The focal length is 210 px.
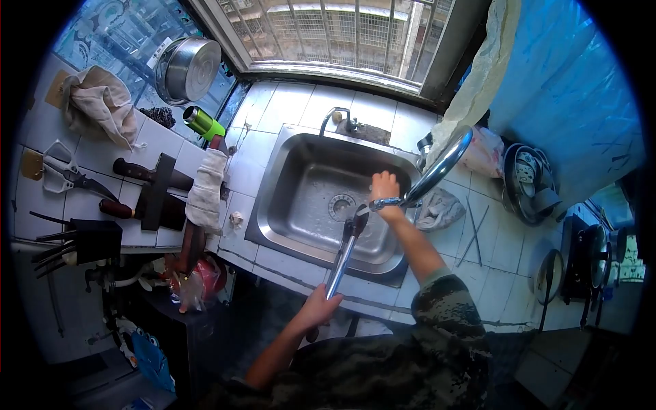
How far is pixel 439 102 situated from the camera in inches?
21.53

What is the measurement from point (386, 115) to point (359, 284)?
1.801ft

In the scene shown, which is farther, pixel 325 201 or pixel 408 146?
pixel 325 201

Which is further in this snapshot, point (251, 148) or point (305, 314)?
point (251, 148)

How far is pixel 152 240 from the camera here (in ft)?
1.350

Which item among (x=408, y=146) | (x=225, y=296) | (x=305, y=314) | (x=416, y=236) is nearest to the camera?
(x=305, y=314)

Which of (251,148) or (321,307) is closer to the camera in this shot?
(321,307)

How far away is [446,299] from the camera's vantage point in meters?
0.290

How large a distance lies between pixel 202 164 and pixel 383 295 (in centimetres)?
60.5

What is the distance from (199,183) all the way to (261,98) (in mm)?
466

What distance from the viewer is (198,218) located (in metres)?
0.415

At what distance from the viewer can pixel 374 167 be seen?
2.579 ft

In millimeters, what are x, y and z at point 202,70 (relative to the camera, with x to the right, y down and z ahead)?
(-370, -400, 415)

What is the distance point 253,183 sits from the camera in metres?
0.655

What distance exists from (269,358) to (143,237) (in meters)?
0.439

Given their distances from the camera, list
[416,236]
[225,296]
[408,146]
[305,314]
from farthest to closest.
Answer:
[225,296] → [408,146] → [416,236] → [305,314]

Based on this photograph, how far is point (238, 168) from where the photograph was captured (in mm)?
670

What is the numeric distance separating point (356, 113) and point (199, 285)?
2.649 ft

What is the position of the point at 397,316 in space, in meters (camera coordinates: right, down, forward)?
(0.201, 0.323, 0.566)

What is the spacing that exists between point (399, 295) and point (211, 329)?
0.748 metres

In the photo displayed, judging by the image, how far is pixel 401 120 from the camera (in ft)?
2.065

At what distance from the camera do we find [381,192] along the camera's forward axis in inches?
20.17

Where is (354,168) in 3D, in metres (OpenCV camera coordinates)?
(0.090, -0.166, 0.805)
